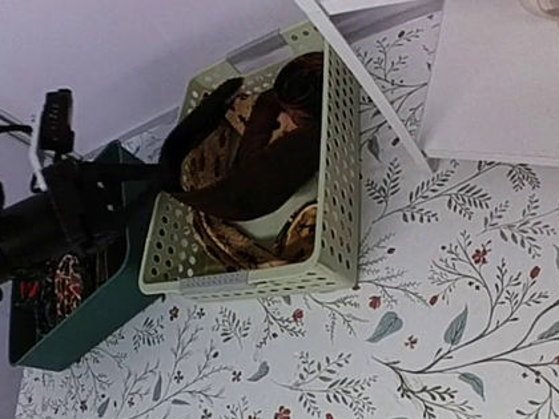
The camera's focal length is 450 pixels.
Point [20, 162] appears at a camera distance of 82.4 cm.
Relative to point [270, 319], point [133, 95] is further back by 29.0 cm.
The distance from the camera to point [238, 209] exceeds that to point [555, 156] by 13.9 cm.
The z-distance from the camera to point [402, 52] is 47.7 cm.
